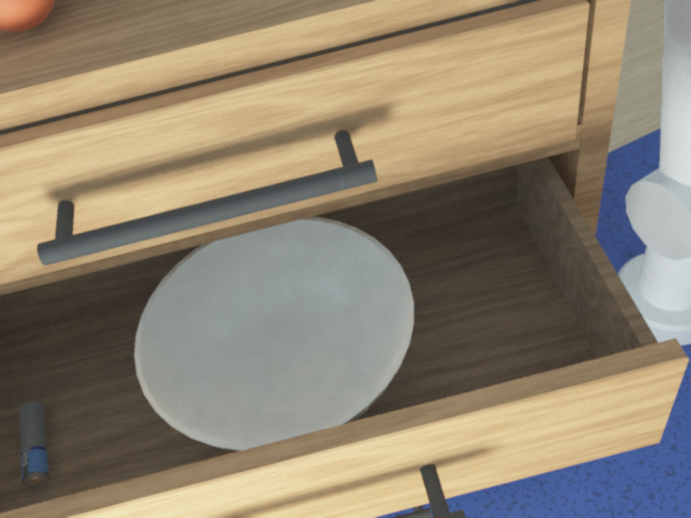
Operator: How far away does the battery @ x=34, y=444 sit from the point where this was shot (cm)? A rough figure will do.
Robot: 44
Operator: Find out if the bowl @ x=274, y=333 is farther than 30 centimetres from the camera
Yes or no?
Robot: Yes
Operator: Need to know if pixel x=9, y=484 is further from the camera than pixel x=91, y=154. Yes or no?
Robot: Yes
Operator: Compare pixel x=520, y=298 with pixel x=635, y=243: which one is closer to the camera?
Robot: pixel x=520, y=298
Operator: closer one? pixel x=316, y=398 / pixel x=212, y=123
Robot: pixel x=212, y=123
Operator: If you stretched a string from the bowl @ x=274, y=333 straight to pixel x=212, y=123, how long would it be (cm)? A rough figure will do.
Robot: 17
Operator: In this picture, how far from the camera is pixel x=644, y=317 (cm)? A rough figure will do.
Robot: 80
